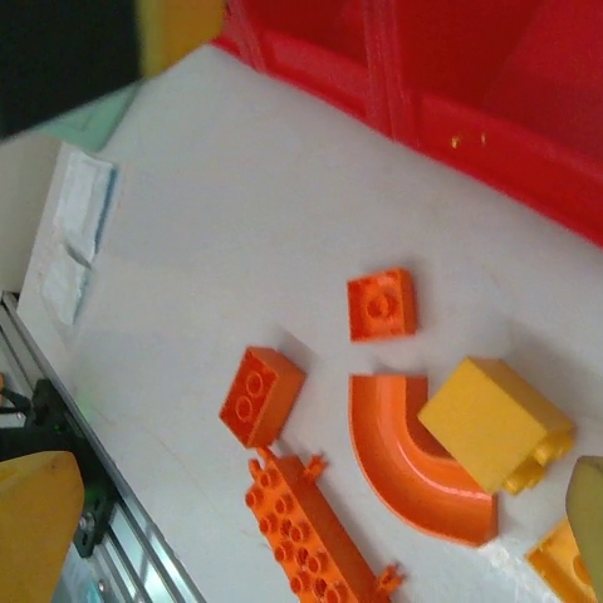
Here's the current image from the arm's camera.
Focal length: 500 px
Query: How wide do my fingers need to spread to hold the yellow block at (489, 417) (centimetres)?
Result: It measures about 4.4 cm.
